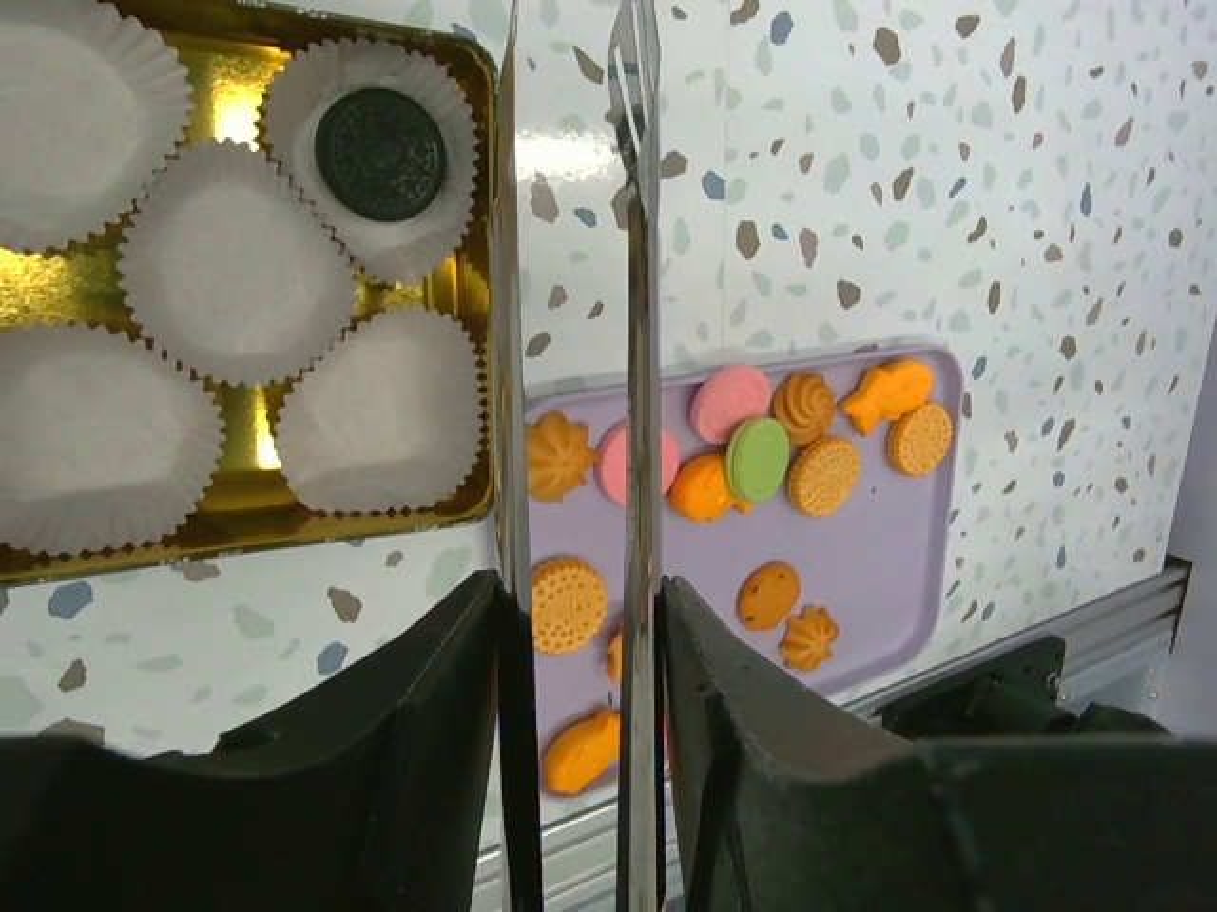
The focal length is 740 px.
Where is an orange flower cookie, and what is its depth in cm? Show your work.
Position in the image: (556, 441)
Edge pixels: (559, 412), (562, 496)
Apparent span = sqrt((562 - 559)**2 + (496 - 412)**2) = 84 px
Physical span ~ 3.9 cm
Depth = focal length * physical span / apparent span = 740 * 3.9 / 84 = 34.4 cm
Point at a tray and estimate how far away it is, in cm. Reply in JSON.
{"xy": [234, 48], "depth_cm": 24.6}
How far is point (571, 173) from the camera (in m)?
0.320
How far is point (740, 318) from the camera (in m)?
0.382
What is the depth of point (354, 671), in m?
0.093
